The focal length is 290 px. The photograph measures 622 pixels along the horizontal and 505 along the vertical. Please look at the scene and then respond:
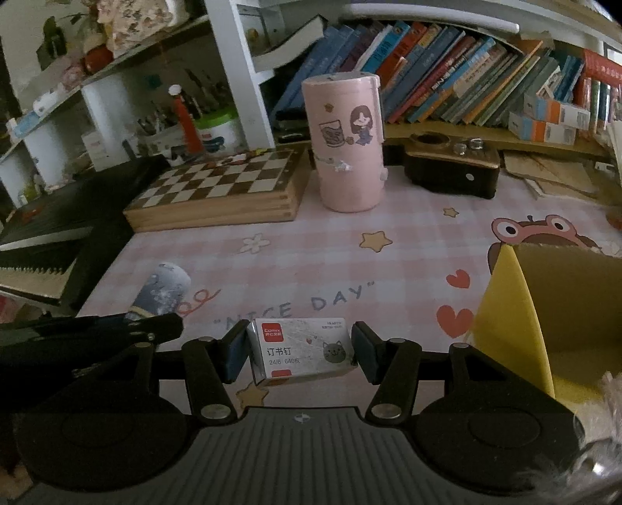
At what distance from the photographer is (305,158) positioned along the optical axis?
426mm

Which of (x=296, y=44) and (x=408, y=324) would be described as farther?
(x=296, y=44)

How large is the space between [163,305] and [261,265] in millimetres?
141

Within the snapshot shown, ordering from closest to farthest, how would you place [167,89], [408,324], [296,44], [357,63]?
[408,324], [296,44], [357,63], [167,89]

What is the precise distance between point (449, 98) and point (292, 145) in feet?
0.979

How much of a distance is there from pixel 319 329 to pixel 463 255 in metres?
0.216

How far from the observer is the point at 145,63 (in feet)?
1.986

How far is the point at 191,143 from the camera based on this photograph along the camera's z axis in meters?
0.486

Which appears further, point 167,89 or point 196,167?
point 167,89

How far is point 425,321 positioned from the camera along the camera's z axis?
0.741 ft

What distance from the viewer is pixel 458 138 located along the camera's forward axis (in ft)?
1.136

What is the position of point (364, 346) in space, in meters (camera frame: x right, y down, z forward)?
(0.026, 0.035, 0.110)

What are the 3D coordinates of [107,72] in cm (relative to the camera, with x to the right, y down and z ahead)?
(-44.5, -42.9, 45.8)

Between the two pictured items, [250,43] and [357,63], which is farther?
[250,43]

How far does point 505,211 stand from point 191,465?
0.400m

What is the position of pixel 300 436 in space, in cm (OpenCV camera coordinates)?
(0.0, 3.5, 4.9)

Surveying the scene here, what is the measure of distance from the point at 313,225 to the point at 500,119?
1.379 feet

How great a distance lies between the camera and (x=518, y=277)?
3.97 inches

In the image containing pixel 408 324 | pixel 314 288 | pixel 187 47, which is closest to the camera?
pixel 408 324

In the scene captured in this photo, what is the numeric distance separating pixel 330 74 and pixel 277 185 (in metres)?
0.155

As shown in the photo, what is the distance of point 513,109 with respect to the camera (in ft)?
1.233

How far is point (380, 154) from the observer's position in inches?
12.50

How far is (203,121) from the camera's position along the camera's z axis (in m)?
0.511
